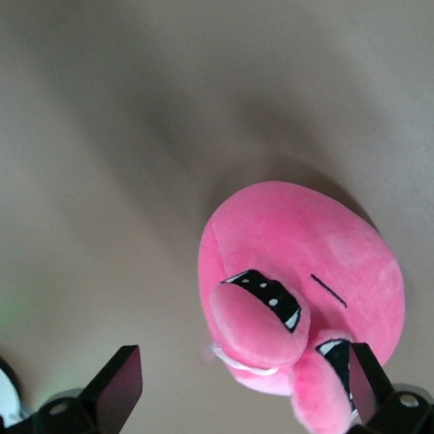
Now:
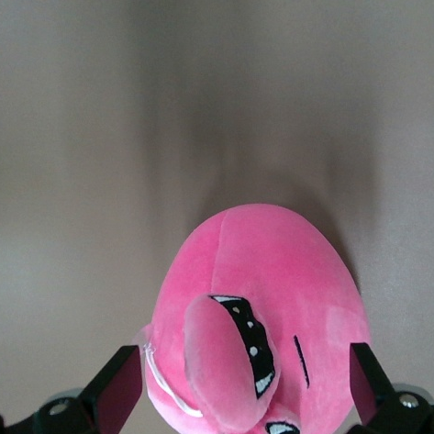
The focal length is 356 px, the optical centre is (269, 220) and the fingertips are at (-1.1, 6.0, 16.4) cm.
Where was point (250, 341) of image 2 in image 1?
[267, 297]
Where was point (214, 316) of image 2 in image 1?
[227, 293]
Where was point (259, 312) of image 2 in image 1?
[271, 273]
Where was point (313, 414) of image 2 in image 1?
[364, 324]
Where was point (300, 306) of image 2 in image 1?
[302, 250]
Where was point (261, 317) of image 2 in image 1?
[274, 275]
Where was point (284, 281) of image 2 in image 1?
[279, 238]
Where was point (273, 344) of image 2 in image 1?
[294, 289]
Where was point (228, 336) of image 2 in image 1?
[243, 301]
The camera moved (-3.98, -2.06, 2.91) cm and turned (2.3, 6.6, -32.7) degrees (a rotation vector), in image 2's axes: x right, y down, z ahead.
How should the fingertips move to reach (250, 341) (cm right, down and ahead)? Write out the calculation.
In image 1: (267, 297)
Lens distortion: small
Corrected for the turn = (267, 297) rotated by (-2.3, -6.6, 32.7) degrees = (181, 287)
Disparity in x = 181 - 250 = -69 px
Pixels from centre = 181 - 269 = -88 px
Depth = (focal length * move right - pixels from centre * move ahead) / disparity = (356 * (-3.98) - (-88) * 2.91) / (-69) = (-1416.88 - (-256.08)) / (-69) = -1160.8 / (-69) = 16.8 cm
Right of the camera = (x - centre x) * depth / focal length = (250 - 269) * 16.8 / 356 = -0.9 cm
Down from the camera = (y - centre y) * depth / focal length = (341 - 220) * 16.8 / 356 = 5.7 cm
Offset = (right, down, depth) - fingertips = (-0.9, 5.7, 16.8) - (-1.1, 6.0, 16.4) = (0.2, -0.3, 0.4) cm
If I closed now, would that point be between the fingertips? yes
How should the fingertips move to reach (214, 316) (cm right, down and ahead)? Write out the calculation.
In image 1: (227, 293)
Lens distortion: small
Corrected for the turn = (227, 293) rotated by (-2.3, -6.6, 32.7) degrees = (148, 262)
Disparity in x = 148 - 214 = -66 px
Pixels from centre = 148 - 269 = -121 px
Depth = (focal length * move right - pixels from centre * move ahead) / disparity = (356 * (-3.98) - (-121) * 2.91) / (-66) = (-1416.88 - (-352.11)) / (-66) = -1064.77 / (-66) = 16.1 cm
Right of the camera = (x - centre x) * depth / focal length = (214 - 269) * 16.1 / 356 = -2.5 cm
Down from the camera = (y - centre y) * depth / focal length = (316 - 220) * 16.1 / 356 = 4.3 cm
Offset = (right, down, depth) - fingertips = (-2.5, 4.3, 16.1) - (-1.1, 6.0, 16.4) = (-1.4, -1.7, -0.3) cm
If I closed now, would that point be between the fingertips? maybe
